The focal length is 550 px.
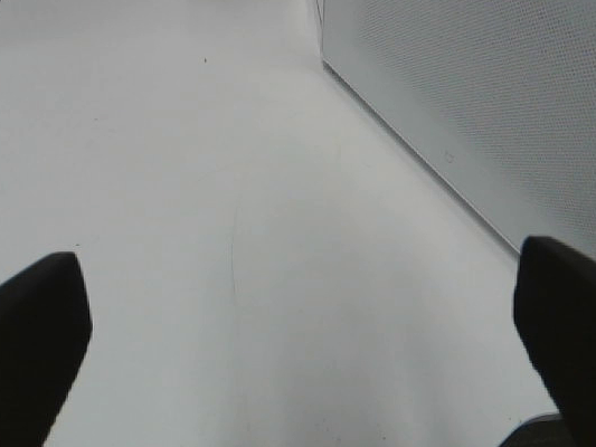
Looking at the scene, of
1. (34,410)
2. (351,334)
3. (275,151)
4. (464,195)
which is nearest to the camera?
(34,410)

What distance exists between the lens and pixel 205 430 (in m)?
0.33

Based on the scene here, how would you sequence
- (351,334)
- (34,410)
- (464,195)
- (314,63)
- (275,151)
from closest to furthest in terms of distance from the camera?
(34,410)
(351,334)
(464,195)
(275,151)
(314,63)

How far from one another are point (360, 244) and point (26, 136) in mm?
305

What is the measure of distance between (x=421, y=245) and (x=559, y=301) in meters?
0.31

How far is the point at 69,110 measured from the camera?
50.2cm

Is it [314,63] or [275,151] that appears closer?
[275,151]

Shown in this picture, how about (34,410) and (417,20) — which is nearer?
(34,410)

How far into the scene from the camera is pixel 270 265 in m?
0.40

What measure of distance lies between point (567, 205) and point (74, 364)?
311 mm

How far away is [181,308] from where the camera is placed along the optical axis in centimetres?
38.0

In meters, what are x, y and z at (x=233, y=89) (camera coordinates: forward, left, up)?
(0.517, 0.062, 0.127)

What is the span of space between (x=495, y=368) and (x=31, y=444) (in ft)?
1.02

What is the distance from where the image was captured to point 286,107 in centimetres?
50.1

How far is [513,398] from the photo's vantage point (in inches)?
13.61

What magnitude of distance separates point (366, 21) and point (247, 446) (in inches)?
12.91

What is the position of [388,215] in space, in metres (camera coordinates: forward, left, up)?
(0.427, -0.070, 0.007)

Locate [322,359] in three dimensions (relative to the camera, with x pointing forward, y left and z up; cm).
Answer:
(35.9, -1.6, -8.6)

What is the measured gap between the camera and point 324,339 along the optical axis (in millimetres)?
367

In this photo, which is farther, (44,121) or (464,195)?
(44,121)

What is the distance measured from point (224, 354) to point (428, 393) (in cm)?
12.9

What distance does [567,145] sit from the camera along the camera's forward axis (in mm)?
322

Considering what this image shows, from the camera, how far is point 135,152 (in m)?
0.47
